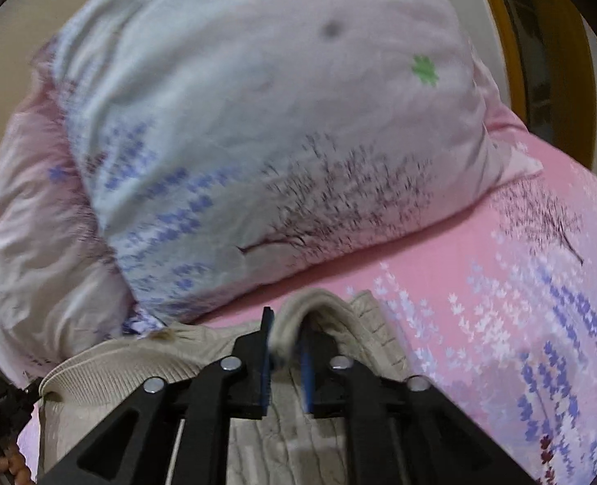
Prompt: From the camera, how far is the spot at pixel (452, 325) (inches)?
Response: 5.5 in

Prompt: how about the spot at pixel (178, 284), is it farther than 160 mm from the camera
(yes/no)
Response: Yes

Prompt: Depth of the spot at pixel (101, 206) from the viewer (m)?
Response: 0.174 m

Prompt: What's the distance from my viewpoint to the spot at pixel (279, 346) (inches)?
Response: 3.7 in

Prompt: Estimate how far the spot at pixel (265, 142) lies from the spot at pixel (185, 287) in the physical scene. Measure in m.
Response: 0.137 m

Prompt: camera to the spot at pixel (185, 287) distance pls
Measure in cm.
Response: 19.6 cm

